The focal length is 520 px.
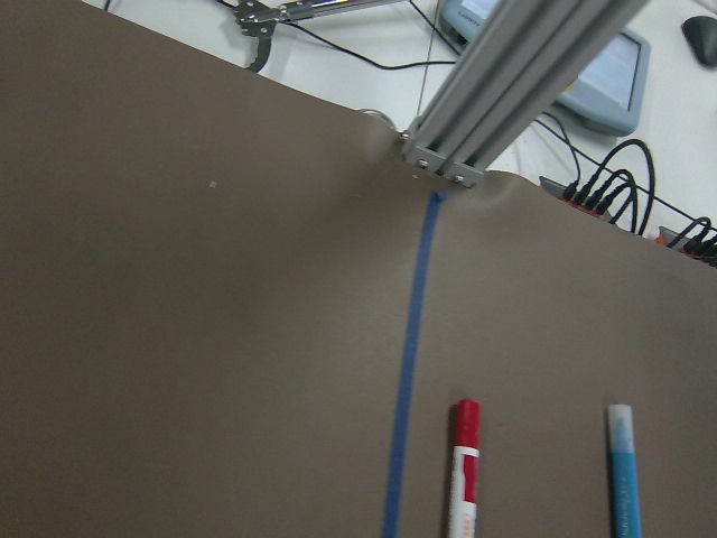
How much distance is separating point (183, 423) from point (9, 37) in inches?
11.44

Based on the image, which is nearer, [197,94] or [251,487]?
[251,487]

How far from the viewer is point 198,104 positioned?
1.275 ft

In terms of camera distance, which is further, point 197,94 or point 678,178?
point 678,178

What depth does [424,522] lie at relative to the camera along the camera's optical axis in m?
0.313

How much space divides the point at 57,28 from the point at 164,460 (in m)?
0.312

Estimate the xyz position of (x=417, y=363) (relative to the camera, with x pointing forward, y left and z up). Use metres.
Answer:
(0.360, -0.041, -0.064)

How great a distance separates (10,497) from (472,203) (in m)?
0.372

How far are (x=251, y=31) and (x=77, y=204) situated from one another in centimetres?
34.2

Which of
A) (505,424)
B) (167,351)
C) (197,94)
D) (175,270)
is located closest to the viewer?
(167,351)

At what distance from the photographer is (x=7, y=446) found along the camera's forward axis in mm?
253

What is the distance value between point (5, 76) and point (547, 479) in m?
0.453

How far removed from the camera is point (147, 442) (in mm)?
277

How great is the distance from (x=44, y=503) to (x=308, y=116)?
1.030 ft

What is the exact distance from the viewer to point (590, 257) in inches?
18.88

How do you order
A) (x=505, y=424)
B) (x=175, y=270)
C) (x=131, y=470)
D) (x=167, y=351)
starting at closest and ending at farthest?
1. (x=131, y=470)
2. (x=167, y=351)
3. (x=175, y=270)
4. (x=505, y=424)

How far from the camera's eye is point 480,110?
1.225ft

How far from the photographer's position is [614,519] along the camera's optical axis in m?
0.364

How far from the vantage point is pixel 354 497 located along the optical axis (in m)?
0.305

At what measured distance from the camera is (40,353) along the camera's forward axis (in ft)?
0.908

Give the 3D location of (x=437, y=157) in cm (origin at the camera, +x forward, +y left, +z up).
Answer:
(41.4, -6.3, 9.1)

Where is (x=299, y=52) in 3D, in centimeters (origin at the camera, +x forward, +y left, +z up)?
(60.9, 6.9, 25.7)

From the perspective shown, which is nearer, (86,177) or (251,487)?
(251,487)
